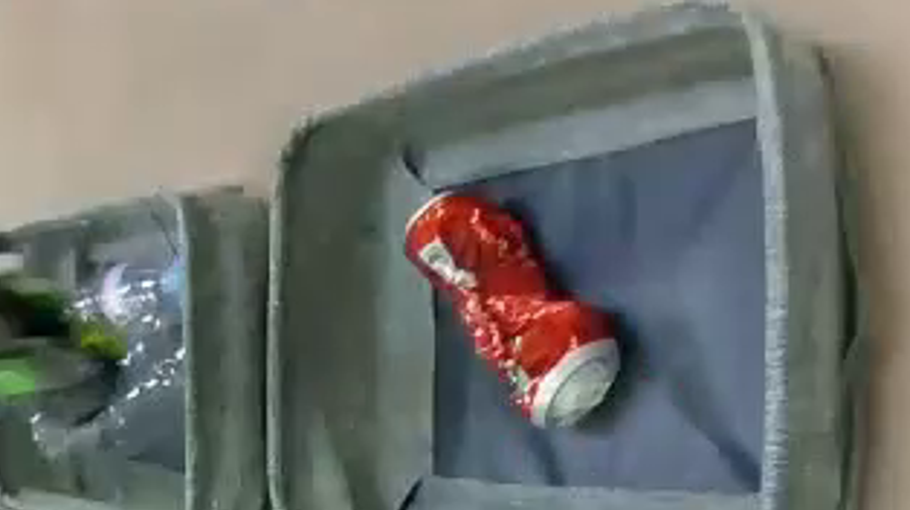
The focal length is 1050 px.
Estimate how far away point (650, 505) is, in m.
0.448
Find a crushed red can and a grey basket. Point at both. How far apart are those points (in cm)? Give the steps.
Crushed red can: at (549, 340), depth ≈ 46.0 cm
Grey basket: at (691, 79), depth ≈ 42.3 cm
Gap across the image ≈ 12.8 cm
Depth gap = 46.0 − 42.3 = 3.7 cm
Distance = √(gap across the image² + depth gap²) = √(12.8² + 3.7²) = 13.3 cm
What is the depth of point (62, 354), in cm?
47.3
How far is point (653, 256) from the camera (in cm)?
45.4
